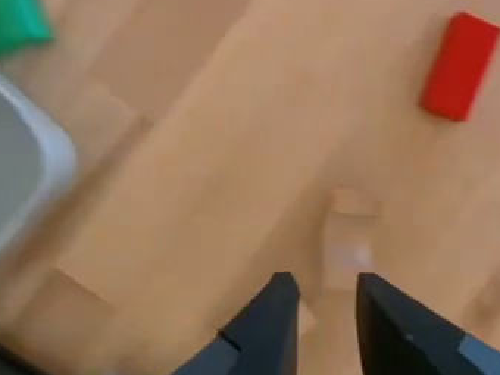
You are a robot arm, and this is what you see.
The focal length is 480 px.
Next: overall length of the red block located at (469, 40).
(A) 1.0 inches
(B) 4.1 inches
(C) 1.6 inches
(D) 2.6 inches
-> (D)
Distance, the red block located at (469, 40) to the green block located at (9, 21)?
(A) 10.6 inches
(B) 5.5 inches
-> (A)
Find the true width of the red block located at (469, 40).
(A) 0.8 inches
(B) 0.3 inches
(C) 1.3 inches
(D) 0.4 inches
-> (C)
